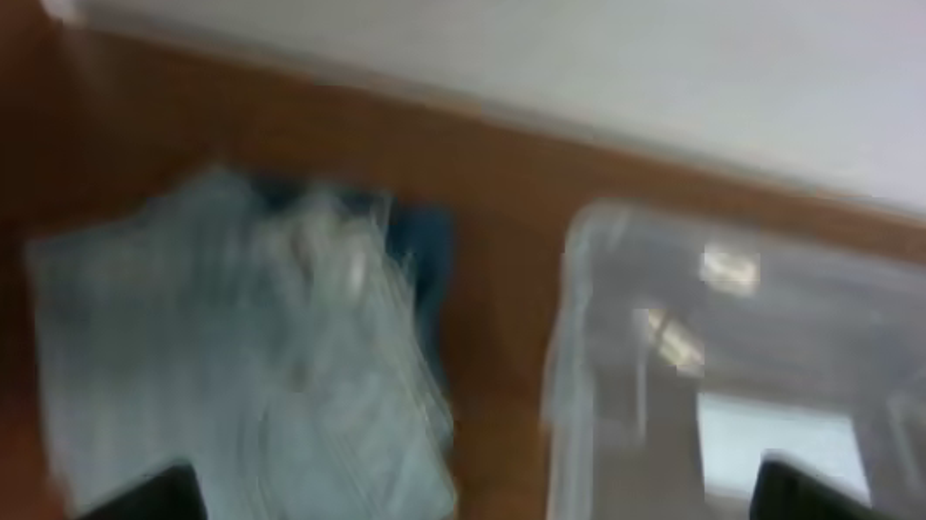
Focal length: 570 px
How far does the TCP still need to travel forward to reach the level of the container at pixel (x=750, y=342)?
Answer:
~31.0 centimetres.
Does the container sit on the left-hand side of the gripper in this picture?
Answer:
No.
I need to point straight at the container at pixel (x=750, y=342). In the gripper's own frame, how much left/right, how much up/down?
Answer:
Right by 20.9 centimetres, down by 16.1 centimetres.
